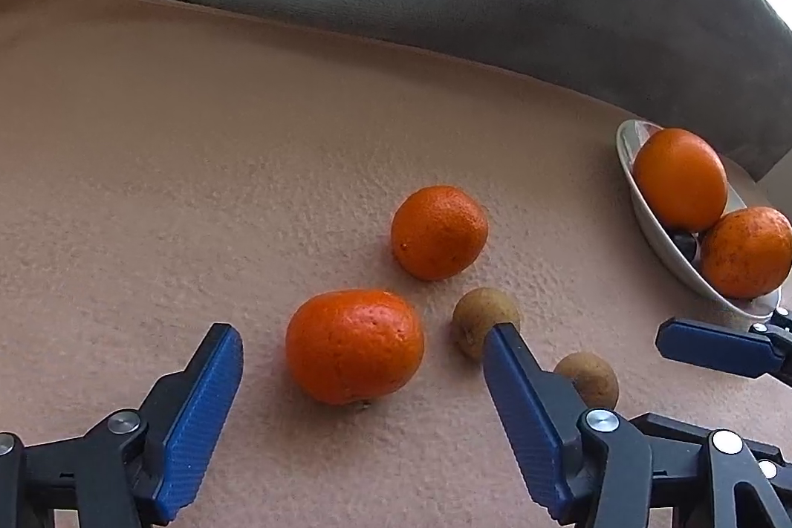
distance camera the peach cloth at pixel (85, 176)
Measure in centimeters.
15.4 centimetres
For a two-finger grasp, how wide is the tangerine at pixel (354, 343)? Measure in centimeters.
3.9 centimetres
